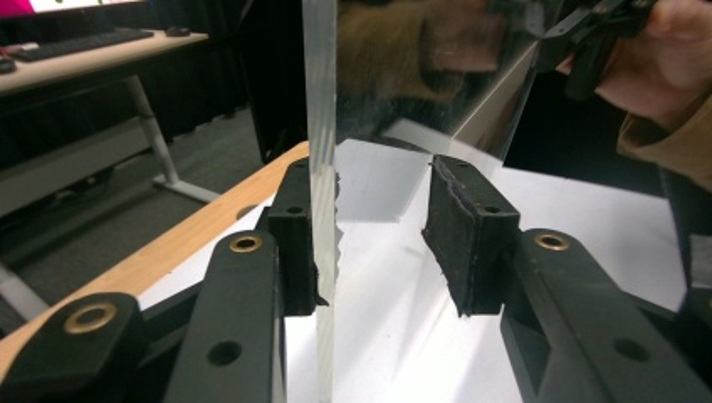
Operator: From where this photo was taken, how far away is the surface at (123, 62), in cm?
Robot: About 107.7 centimeters.
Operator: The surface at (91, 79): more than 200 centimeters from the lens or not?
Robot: No
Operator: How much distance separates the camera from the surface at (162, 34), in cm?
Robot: It's 143.8 centimeters away.
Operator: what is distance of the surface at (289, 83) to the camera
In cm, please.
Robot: Estimated at 146.3 centimeters.
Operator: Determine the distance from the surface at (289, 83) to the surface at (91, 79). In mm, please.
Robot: Roughly 668 millimeters in a straight line.
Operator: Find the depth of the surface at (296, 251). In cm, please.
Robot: I'd say 8.4 centimeters.
